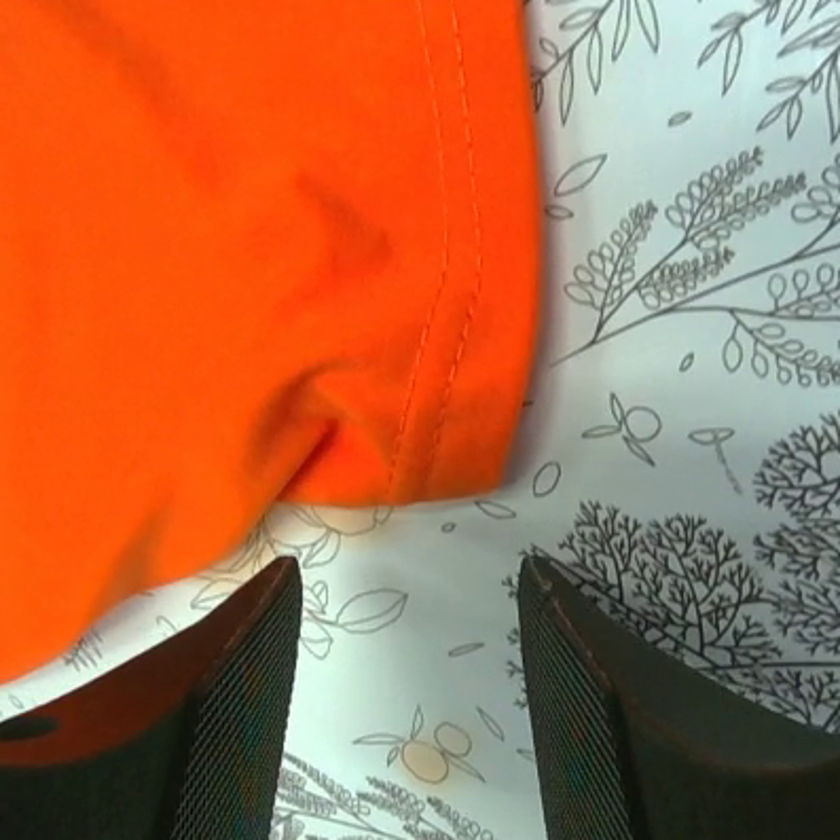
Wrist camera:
(1) What is the remaining forward travel for the fingers to reach the orange cloth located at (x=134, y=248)? Roughly is fine.
Solution: around 63 mm
(2) Which way must you shift to be aligned with the orange cloth: left or right?
Solution: left
